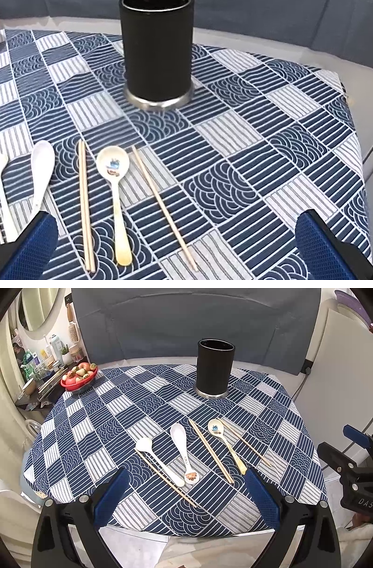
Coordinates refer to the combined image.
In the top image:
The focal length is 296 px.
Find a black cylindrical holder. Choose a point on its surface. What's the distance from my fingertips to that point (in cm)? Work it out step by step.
Where the fingertips would meet: at (175, 212), depth ~ 12.9 cm
Black cylindrical holder: at (156, 49), depth ~ 39.2 cm
Ahead = object depth - fingertip depth = 39.2 - 12.9 = 26.3 cm
Right of the fingertips ~ -2.3 cm
Down from the fingertips ~ -14.8 cm
Total distance = sqrt(ahead**2 + right**2 + down**2) = sqrt(26.3**2 + (-2.3)**2 + (-14.8)**2) = 30.3 cm
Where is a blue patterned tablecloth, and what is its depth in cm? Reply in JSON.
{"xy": [269, 195], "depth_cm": 34.7}
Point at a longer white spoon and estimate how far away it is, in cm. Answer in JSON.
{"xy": [40, 170], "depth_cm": 35.7}
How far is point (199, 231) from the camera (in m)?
0.315
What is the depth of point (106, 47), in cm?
60.5
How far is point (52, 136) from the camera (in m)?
0.420
